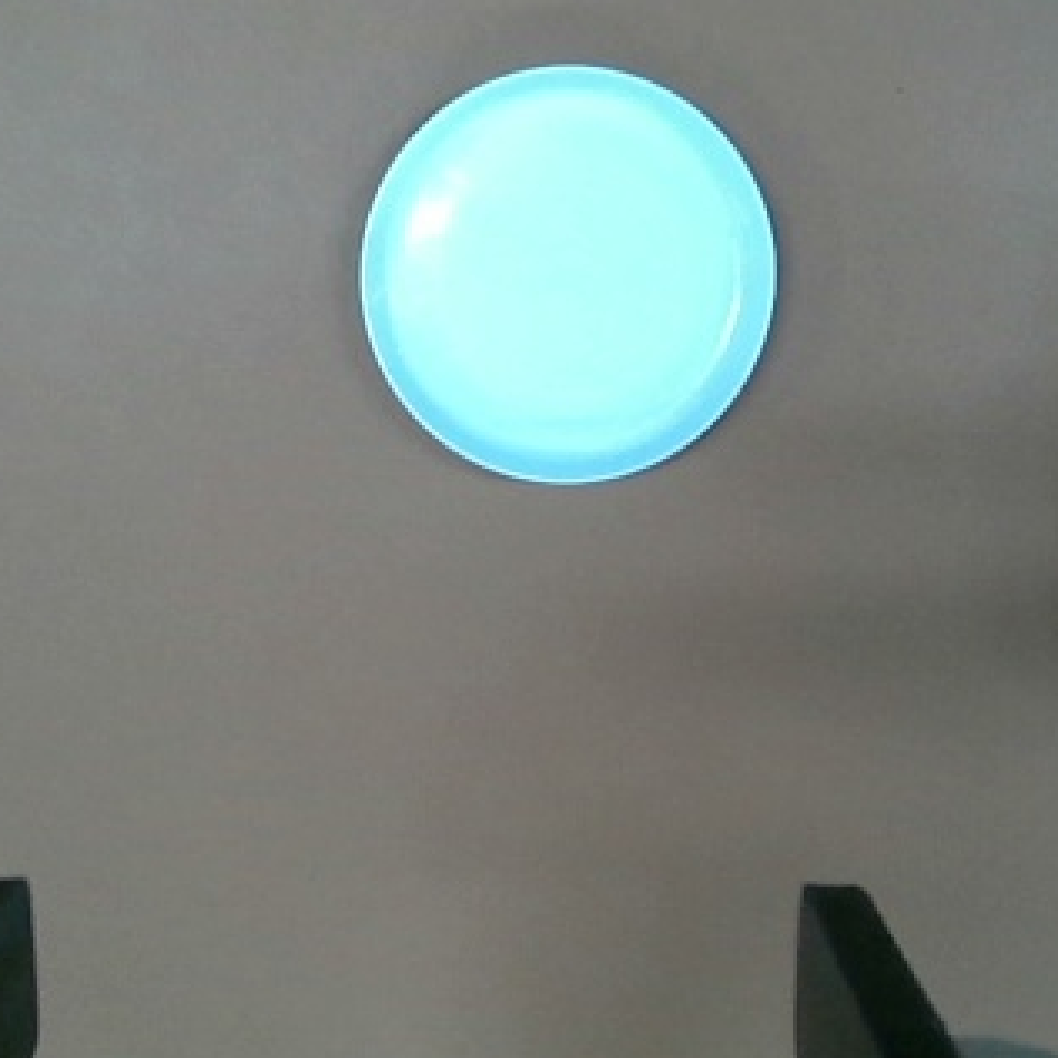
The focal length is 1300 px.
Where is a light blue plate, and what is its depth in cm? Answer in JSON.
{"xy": [570, 242], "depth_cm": 58.8}
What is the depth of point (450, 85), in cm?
58.7
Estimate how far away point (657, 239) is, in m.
0.585
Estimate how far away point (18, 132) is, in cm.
59.7
